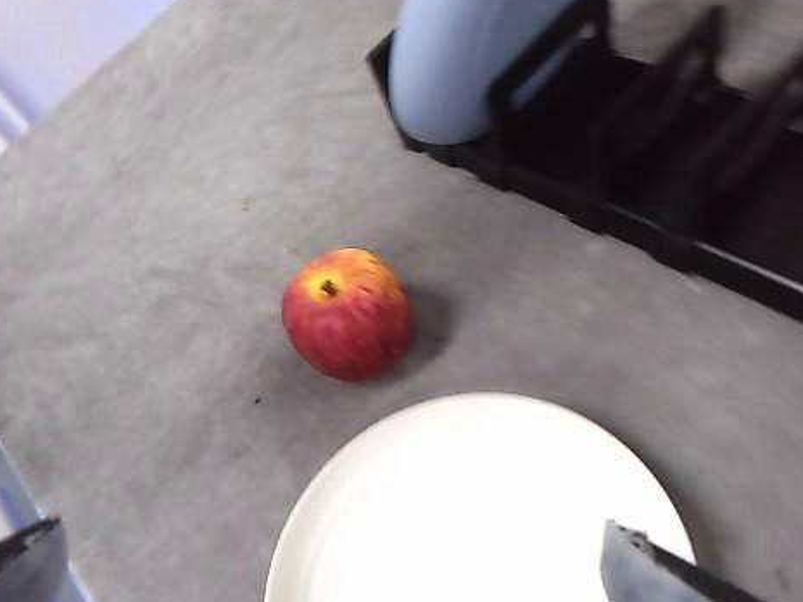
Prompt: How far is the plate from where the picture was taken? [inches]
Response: 14.8

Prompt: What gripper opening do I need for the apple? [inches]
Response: 3.1

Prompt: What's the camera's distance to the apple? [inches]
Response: 16.7

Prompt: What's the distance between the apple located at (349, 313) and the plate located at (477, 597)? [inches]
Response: 6.4

